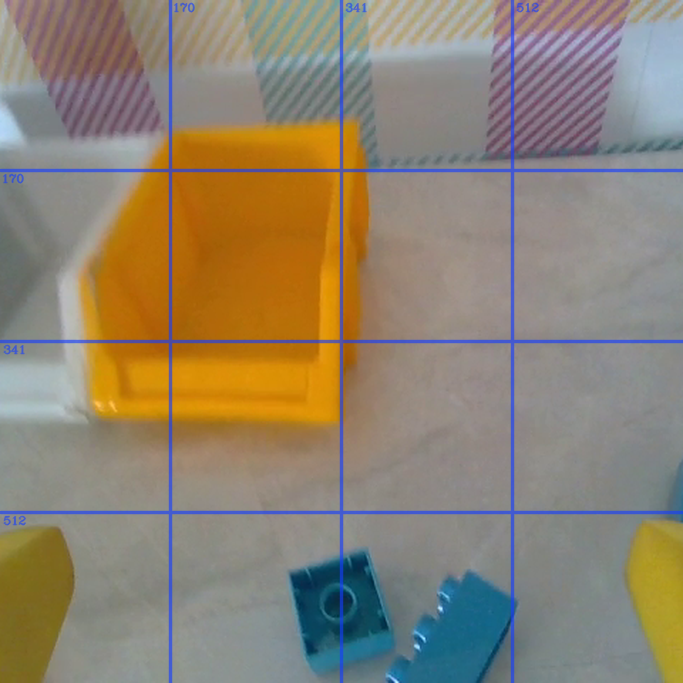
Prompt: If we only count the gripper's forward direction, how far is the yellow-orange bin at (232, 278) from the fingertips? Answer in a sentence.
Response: The remaining forward travel before the fingers are even with the yellow-orange bin at (232, 278) is 276mm.

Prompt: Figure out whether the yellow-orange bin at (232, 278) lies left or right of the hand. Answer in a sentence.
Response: From the hand's current position, the yellow-orange bin at (232, 278) is to the left.

